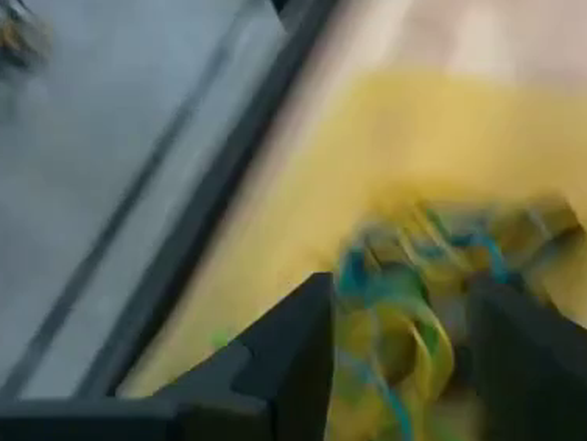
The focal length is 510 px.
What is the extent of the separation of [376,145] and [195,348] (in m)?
0.122

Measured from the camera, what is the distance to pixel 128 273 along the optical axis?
1595 mm

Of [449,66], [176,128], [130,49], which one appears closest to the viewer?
[449,66]

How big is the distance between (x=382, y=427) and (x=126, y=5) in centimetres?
270.3

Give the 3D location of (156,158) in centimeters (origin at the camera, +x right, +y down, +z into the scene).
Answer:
(-47.0, -21.9, 182.3)

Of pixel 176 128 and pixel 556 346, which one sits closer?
pixel 556 346

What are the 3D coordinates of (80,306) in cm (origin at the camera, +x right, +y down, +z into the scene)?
(-63.0, 25.5, 160.1)

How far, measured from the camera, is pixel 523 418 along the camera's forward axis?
7.5 centimetres

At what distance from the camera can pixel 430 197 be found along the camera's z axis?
0.245 metres

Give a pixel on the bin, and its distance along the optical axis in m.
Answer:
(478, 156), 0.217 m

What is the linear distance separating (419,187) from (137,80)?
2.075 metres

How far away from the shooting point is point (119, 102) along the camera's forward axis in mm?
2092

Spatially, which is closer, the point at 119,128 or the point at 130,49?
the point at 119,128

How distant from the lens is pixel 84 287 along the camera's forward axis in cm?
163.1

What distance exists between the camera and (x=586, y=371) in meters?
0.060

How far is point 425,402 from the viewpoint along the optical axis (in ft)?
0.600

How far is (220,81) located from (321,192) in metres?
1.782

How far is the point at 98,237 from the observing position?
172.4cm
